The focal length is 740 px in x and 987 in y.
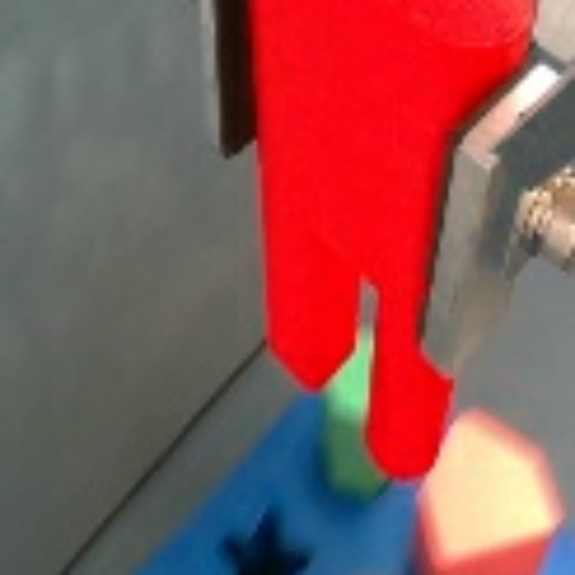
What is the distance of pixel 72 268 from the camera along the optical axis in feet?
1.33

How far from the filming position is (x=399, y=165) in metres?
0.13

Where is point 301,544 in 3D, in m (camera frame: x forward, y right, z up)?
(0.352, 0.007, -0.094)

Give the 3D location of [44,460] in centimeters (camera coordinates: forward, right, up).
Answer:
(39.4, -13.1, -7.1)

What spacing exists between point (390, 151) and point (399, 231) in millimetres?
13

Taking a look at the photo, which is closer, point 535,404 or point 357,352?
point 357,352

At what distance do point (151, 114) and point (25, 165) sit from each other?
0.08 m

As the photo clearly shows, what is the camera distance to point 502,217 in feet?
0.37

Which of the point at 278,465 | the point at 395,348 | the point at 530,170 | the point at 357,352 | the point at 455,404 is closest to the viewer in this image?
the point at 530,170

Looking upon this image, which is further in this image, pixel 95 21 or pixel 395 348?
pixel 95 21

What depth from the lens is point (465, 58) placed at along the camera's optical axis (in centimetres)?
11.0

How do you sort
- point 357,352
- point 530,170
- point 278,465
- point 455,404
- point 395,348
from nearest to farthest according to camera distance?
point 530,170
point 395,348
point 357,352
point 278,465
point 455,404

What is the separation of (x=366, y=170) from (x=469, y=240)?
0.03m

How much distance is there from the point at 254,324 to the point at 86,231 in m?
0.11

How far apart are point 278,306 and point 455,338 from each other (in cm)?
6.6

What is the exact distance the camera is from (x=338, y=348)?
0.631 ft

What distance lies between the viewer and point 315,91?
139 mm

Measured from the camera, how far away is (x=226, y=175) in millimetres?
461

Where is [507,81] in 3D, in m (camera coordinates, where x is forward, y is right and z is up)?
(0.113, 0.034, 0.023)

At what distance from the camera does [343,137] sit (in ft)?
0.45

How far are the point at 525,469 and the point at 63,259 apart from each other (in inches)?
10.01

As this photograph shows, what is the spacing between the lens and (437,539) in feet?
0.97

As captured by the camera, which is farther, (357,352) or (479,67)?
(357,352)
